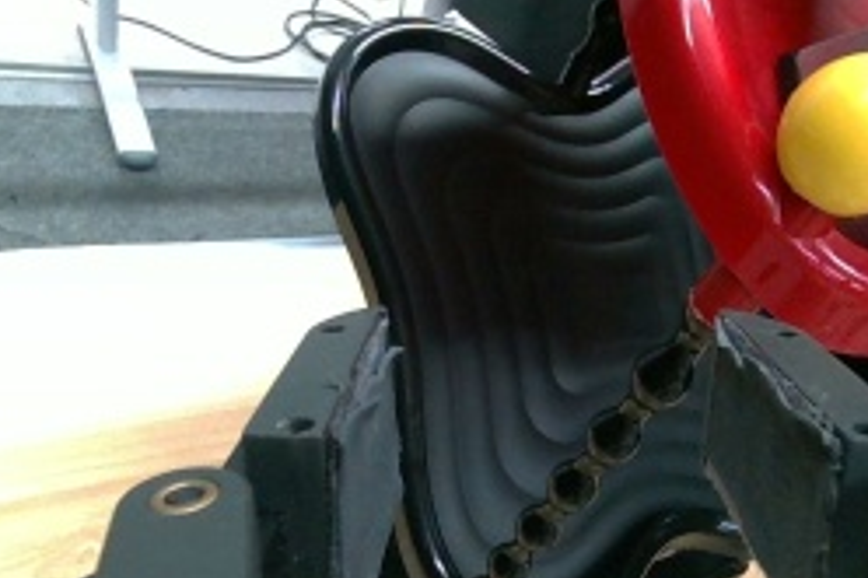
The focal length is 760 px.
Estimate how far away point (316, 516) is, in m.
0.080
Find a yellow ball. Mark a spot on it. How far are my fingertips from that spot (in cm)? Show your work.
Where the fingertips would meet: at (571, 395), depth ≈ 11.2 cm
Yellow ball: at (862, 127), depth ≈ 14.6 cm
Ahead = object depth - fingertip depth = 14.6 - 11.2 = 3.4 cm
Right of the fingertips ≈ 5.9 cm
Down from the fingertips ≈ -5.1 cm
Total distance = √(ahead² + right² + down²) = √(3.4² + 5.9² + (-5.1)²) = 8.5 cm
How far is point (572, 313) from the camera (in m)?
0.395
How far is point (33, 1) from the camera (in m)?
1.643
